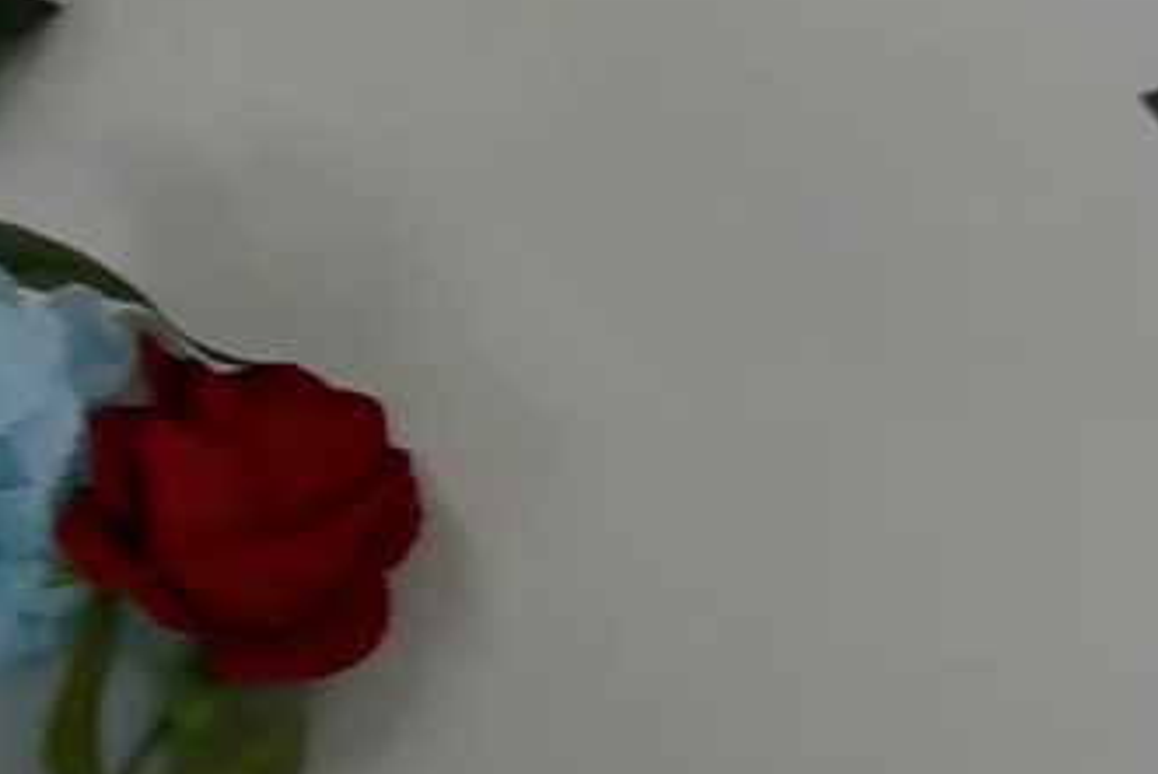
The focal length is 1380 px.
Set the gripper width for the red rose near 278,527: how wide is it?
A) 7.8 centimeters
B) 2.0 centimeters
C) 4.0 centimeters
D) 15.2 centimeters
A
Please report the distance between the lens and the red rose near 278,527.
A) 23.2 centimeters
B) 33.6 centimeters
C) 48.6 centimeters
B
